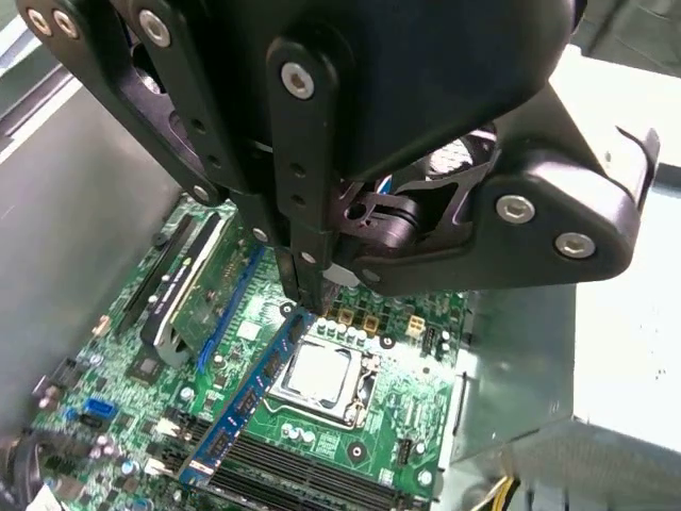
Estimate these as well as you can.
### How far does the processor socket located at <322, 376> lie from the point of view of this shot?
It's about 276mm away.

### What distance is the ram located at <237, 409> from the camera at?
Its depth is about 167mm.

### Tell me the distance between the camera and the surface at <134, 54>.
Depth: 93mm.

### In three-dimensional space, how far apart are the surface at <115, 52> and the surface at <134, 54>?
approx 6mm

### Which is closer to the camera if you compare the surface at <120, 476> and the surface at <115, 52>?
The nearer one is the surface at <115, 52>.

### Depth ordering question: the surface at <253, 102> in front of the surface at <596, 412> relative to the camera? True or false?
True.

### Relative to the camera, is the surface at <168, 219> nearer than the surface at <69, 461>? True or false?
False.

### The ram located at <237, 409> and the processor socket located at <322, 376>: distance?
That's roughly 114mm.

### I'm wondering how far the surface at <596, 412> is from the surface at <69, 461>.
Looks like 272mm.

